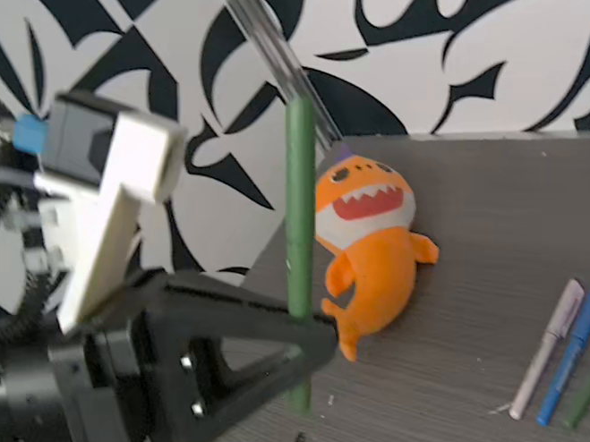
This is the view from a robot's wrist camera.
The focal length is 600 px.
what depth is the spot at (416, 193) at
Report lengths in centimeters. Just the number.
76.5
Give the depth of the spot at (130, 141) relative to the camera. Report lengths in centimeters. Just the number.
26.1
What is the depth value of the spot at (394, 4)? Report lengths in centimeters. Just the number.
75.6
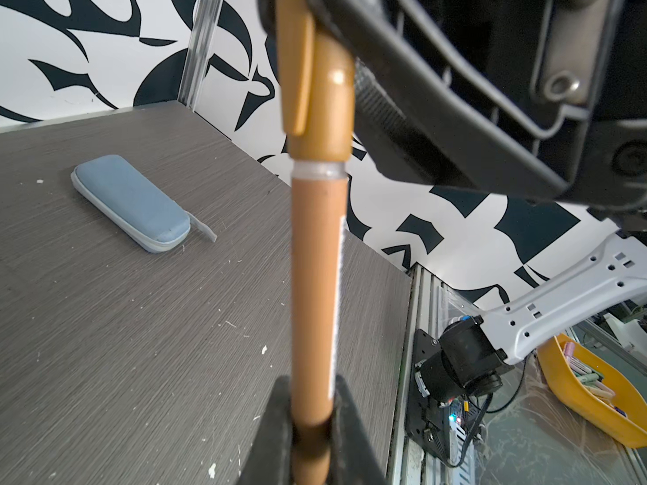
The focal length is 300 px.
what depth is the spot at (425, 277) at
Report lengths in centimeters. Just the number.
75.6
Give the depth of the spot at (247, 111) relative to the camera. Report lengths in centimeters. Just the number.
73.5
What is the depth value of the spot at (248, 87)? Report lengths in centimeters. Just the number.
70.7
